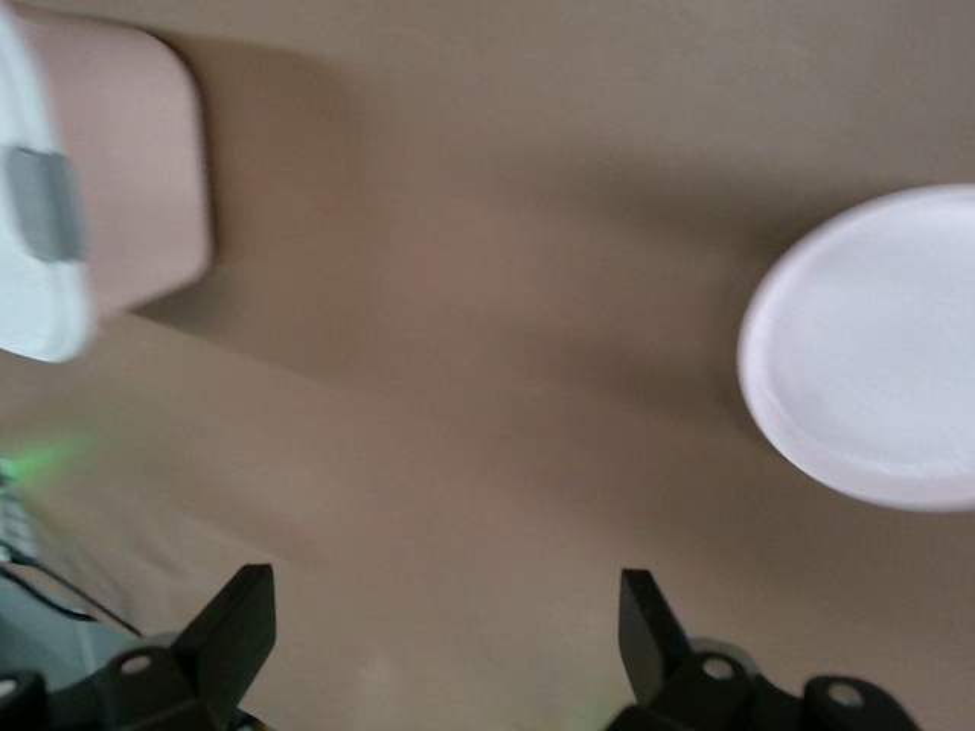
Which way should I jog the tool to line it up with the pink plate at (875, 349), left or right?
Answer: Relative to the end effector, the pink plate at (875, 349) falls on the right.
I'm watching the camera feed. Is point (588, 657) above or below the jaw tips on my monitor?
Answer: Point (588, 657) appears below the jaw tips in the image.
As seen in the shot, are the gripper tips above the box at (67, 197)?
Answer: No.
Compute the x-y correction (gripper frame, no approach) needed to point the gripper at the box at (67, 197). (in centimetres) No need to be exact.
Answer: The sideways and vertical offset from the gripper's axis to the box at (67, 197) is 25 cm left and 14 cm up.
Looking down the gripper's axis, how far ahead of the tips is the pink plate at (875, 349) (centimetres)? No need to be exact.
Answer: The axial distance from the jaws to the pink plate at (875, 349) is 18 cm.
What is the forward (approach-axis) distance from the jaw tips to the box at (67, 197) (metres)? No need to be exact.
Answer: Counting only the direction the gripper points, the box at (67, 197) is ahead of the jaw tips by 0.22 m.
